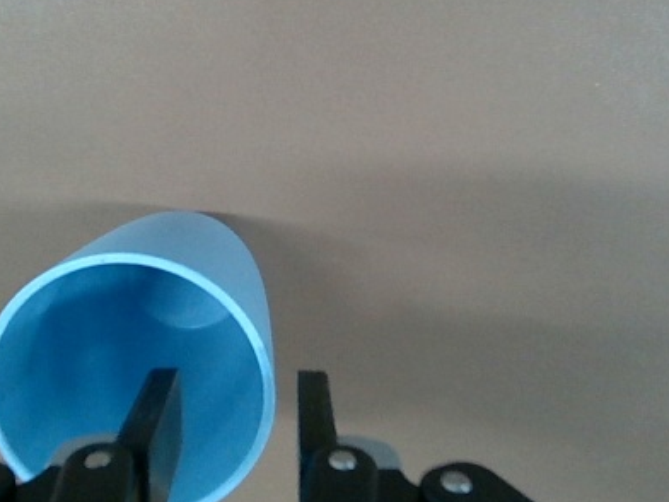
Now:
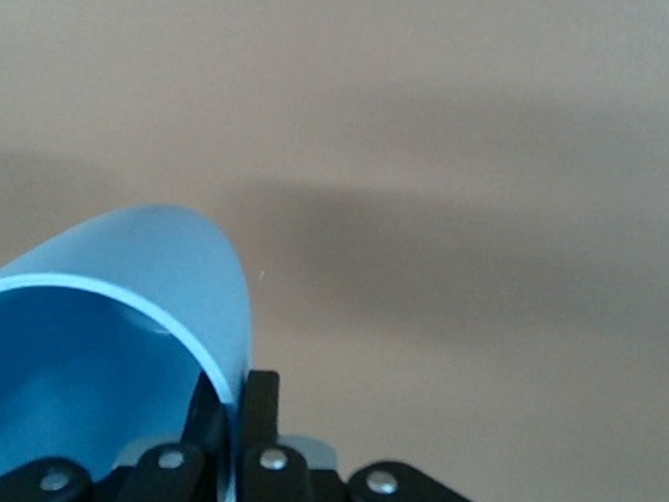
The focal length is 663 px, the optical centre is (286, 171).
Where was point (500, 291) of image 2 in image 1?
[529, 344]
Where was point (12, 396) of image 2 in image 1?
moved
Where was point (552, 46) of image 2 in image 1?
[586, 24]
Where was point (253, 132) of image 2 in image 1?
[206, 135]
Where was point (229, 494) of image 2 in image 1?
on the gripper
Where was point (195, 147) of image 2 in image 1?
[131, 155]
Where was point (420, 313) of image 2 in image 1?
[425, 374]
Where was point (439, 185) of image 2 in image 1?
[446, 204]
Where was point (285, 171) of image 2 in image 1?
[248, 186]
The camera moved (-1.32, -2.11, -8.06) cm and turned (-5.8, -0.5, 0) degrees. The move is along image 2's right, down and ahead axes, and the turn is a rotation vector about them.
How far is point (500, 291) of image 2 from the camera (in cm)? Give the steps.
Match in image 1: (529, 344)
Lens distortion: small
With the camera's turn undone = (529, 344) rotated by (5.8, 0.5, 0) degrees = (530, 274)
Disparity in x = 530 − 500 = 30 px
Pixels from centre = 530 − 286 = 244 px
Depth = (focal length × move right − pixels from centre × move ahead) / disparity = (663 × (-1.32) − 244 × (-8.06)) / 30 = (-875.16 − (-1966.64)) / 30 = 1091.48 / 30 = 36.4 cm
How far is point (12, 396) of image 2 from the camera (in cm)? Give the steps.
Match in image 1: it moved, so can't triangulate
Depth by eye ≈ 18.2 cm
